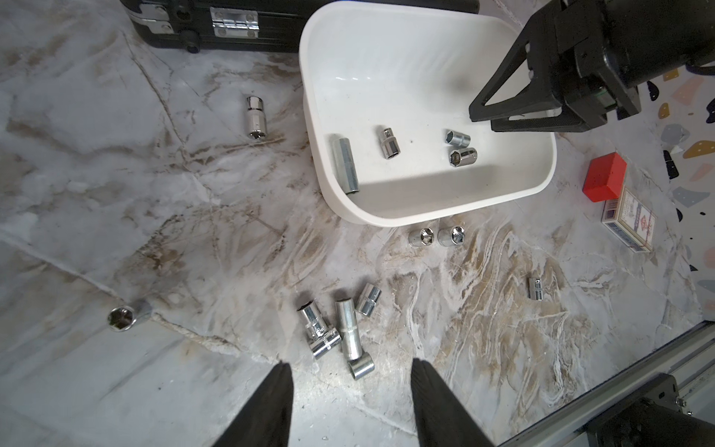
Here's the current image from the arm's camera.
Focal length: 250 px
Q: please estimate depth for the table located at (155, 194)
Measure in m.
A: Approximately 0.193 meters.
Q: the surface at (606, 40) further from lens than the surface at (593, 389)
Reply YES or NO.
A: NO.
Q: So is the surface at (249, 85) further from the camera than 0.1 meters, would you say? Reply YES or NO.
A: YES.
Q: Checking: how far is the surface at (529, 281) from my camera right now (m)?
A: Approximately 0.305 meters.
